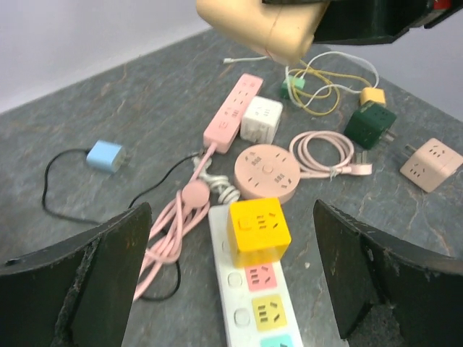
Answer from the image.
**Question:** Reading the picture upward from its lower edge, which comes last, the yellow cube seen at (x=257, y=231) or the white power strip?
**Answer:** the yellow cube

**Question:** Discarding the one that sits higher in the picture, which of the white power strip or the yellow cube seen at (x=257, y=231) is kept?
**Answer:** the white power strip

